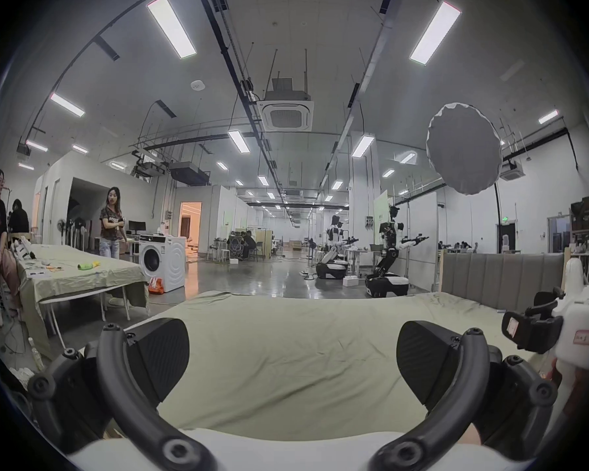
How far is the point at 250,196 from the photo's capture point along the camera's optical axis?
8786mm

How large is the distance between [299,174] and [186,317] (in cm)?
936.6

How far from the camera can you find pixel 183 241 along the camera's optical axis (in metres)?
2.772

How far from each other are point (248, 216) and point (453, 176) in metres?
8.193

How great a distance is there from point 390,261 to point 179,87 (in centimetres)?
719.4

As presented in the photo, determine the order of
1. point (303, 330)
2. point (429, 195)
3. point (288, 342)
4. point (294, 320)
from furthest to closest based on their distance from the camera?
point (429, 195) > point (294, 320) > point (303, 330) > point (288, 342)

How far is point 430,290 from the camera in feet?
8.622

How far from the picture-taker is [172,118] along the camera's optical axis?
17.067 ft

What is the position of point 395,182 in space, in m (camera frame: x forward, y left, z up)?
(8.924, -5.506, 2.889)

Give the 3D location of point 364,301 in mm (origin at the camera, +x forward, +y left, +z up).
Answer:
(1248, -512, -486)

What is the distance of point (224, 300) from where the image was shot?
113.9 centimetres

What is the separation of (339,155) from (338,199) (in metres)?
2.197

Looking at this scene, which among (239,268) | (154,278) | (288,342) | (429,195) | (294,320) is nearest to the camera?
(288,342)

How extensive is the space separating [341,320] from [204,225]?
7.607m

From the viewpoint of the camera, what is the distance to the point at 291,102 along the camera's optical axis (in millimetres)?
2792

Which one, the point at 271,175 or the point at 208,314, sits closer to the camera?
the point at 208,314

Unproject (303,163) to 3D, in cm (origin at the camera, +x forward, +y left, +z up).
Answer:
(897.7, -44.0, 365.3)

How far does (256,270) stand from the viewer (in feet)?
17.714

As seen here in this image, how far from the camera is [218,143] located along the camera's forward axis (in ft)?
23.458

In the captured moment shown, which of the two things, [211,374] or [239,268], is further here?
[239,268]

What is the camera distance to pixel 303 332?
2.514ft

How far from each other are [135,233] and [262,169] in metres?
6.348

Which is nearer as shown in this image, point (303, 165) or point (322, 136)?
point (322, 136)
